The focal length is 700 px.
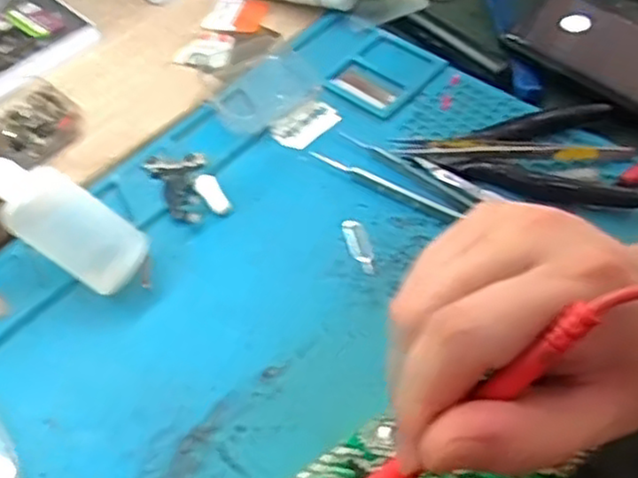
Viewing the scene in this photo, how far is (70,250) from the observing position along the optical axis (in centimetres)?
31.8

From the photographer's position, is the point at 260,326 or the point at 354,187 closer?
the point at 260,326

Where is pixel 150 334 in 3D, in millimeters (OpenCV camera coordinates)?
(-79, 44, 325)

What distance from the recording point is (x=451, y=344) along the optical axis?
8.16 inches

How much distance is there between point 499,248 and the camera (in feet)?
0.740

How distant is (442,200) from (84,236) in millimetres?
185

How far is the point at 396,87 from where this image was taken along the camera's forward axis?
436 millimetres

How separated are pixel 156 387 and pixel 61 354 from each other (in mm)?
47

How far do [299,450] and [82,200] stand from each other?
5.78 inches

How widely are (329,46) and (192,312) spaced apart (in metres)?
0.205

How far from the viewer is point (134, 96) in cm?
42.4

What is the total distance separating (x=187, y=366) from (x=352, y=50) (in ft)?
0.771

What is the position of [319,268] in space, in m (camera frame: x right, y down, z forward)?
(-0.001, 0.014, 0.356)

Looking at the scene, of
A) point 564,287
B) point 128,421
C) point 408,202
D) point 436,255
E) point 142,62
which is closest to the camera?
point 564,287

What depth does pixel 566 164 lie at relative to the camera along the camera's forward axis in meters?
0.401

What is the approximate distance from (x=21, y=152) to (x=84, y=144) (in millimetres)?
37

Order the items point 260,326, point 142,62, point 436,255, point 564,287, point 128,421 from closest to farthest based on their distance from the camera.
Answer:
point 564,287
point 436,255
point 128,421
point 260,326
point 142,62

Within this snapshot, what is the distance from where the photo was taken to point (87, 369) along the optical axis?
1.029 ft

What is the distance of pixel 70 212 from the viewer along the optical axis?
316 mm

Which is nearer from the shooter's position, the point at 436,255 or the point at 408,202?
the point at 436,255

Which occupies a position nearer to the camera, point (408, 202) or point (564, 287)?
point (564, 287)

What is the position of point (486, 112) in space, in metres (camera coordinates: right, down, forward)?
(0.099, -0.076, 0.424)

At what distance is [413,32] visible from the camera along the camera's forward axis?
457 mm
